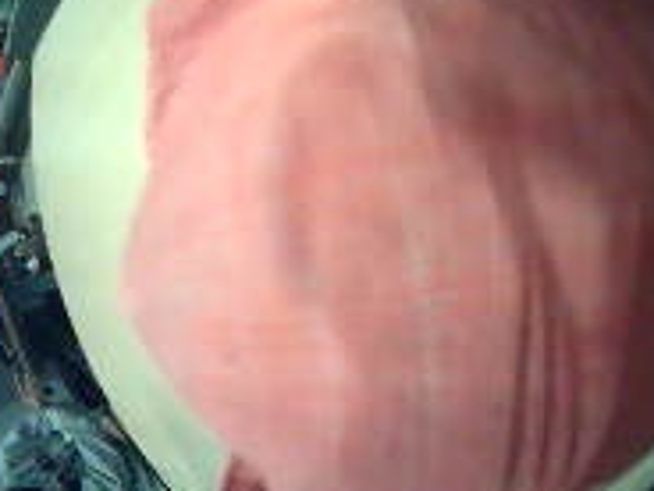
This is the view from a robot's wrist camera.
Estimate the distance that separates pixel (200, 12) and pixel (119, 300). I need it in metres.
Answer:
0.206 m
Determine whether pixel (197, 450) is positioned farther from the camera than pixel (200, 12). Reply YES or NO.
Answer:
YES
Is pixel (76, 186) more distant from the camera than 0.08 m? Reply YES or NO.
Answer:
YES
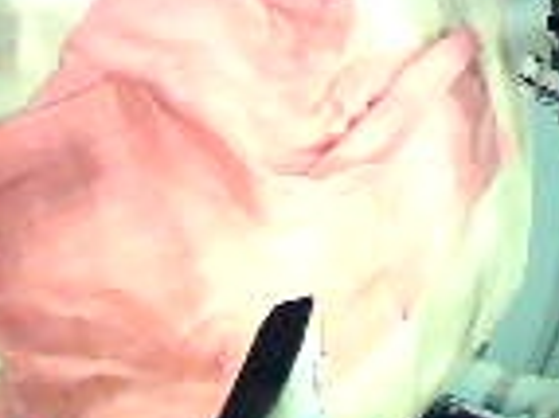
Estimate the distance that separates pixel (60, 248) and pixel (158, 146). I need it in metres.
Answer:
0.066 m
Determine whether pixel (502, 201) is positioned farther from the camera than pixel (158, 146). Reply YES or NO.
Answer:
YES
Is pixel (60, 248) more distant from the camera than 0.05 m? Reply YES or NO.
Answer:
YES
